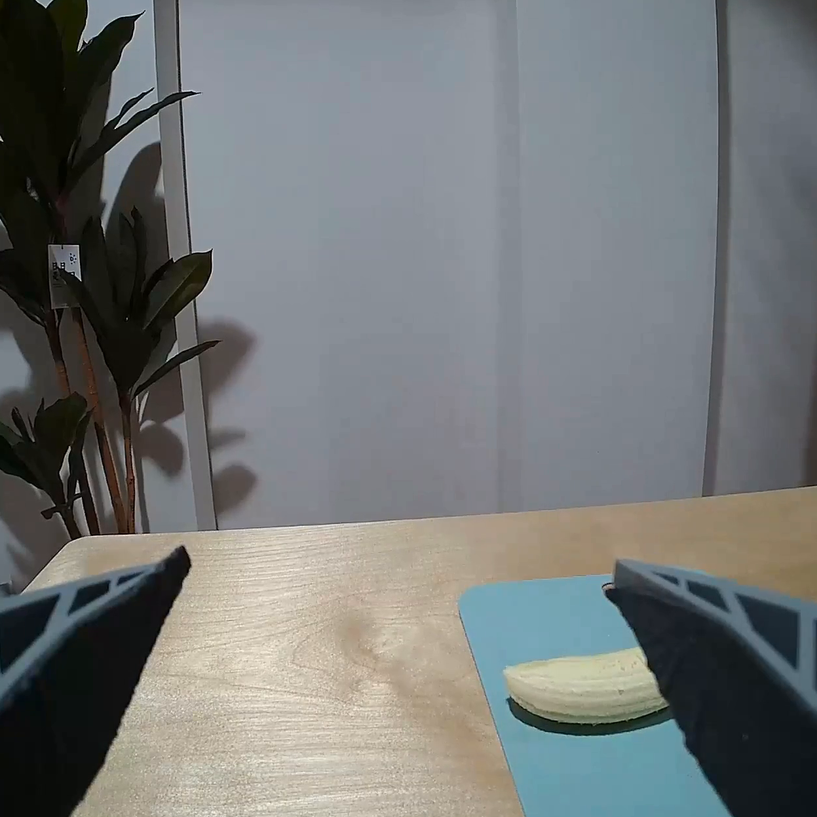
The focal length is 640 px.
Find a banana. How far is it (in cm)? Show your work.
Position in the image: (595, 687)
Endpoints: (579, 656), (589, 724)
Size in the image = √((589 - 579)² + (724 - 656)²) = 69 px
Physical size ≈ 3.3 cm
Distance = focal length · physical size / size in the image = 640 · 3.3 / 69 = 30.6 cm
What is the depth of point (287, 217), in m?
1.594
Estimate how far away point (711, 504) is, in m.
0.577
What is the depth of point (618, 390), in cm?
156.0
